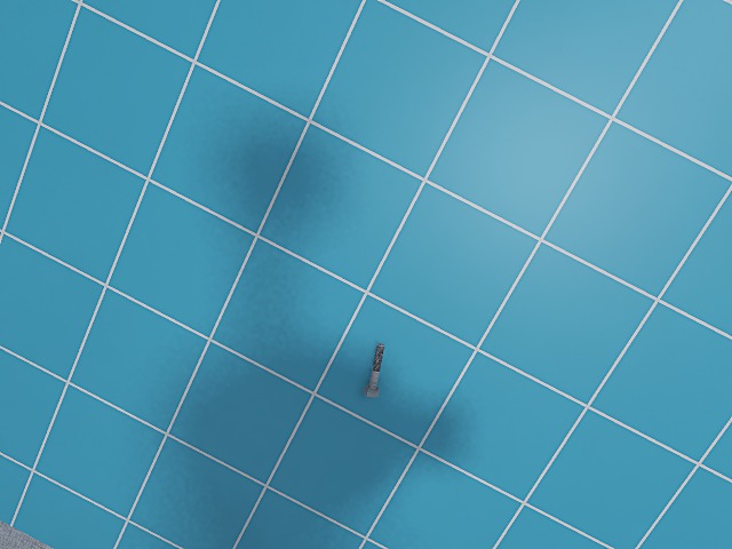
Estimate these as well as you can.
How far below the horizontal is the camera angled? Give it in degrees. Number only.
78

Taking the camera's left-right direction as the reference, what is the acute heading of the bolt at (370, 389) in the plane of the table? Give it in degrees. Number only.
79

